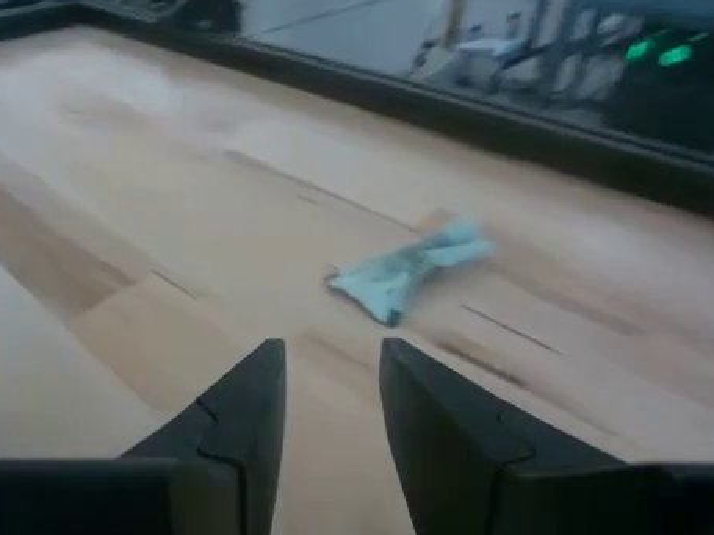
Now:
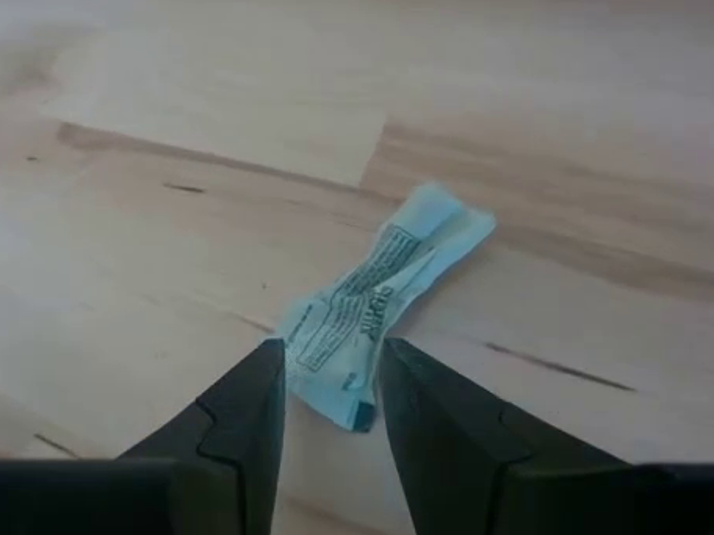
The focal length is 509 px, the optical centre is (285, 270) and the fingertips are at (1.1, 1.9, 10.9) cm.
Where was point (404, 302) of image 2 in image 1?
[434, 264]
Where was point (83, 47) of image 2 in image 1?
[255, 125]
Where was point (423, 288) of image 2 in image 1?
[447, 263]
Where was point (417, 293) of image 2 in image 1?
[443, 263]
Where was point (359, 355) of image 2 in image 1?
[399, 282]
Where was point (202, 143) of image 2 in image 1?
[321, 184]
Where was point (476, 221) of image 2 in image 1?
[484, 242]
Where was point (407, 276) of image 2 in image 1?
[440, 252]
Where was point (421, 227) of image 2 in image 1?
[453, 233]
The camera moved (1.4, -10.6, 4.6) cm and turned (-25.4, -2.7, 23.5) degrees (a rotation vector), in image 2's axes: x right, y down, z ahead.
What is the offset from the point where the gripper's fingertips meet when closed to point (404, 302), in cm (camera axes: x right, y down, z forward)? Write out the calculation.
In image 1: (434, 264)
Lens distortion: small
With the camera's turn undone = (434, 264) rotated by (25.4, 2.7, -23.5) degrees = (415, -53)
Disparity in y = -53 − 302 = -355 px
Pixels from centre = -53 − 270 = -323 px
Depth = (focal length × move down − pixels from centre × move ahead) / disparity = (509 × (-10.6) − (-323) × 4.6) / (-355) = (-5395.4 − (-1485.8)) / (-355) = -3909.6 / (-355) = 11.0 cm
Right of the camera = (x − centre x) × depth / focal length = (404 − 285) × 11.0 / 509 = 2.6 cm
Down from the camera = (y − centre y) × depth / focal length = (302 − 270) × 11.0 / 509 = 0.7 cm
Offset = (right, down, depth) − fingertips = (2.6, 0.7, 11.0) − (1.1, 1.9, 10.9) = (1.5, -1.2, 0.1) cm
Would the fingertips close on that exact spot? maybe
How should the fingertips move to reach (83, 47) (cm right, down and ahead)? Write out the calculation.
In image 1: (255, 125)
Lens distortion: small
With the camera's turn undone = (255, 125) rotated by (25.4, 2.7, -23.5) degrees = (150, -139)
Disparity in y = -139 − 47 = -186 px
Pixels from centre = -139 − 270 = -409 px
Depth = (focal length × move down − pixels from centre × move ahead) / disparity = (509 × (-10.6) − (-409) × 4.6) / (-186) = (-5395.4 − (-1881.4)) / (-186) = -3514 / (-186) = 18.9 cm
Right of the camera ≈ -7.6 cm
Down from the camera ≈ -8.4 cm
Offset = (right, down, depth) − fingertips = (-7.6, -8.4, 18.9) − (1.1, 1.9, 10.9) = (-8.7, -10.3, 8.0) cm
Would the fingertips close on that exact spot? no
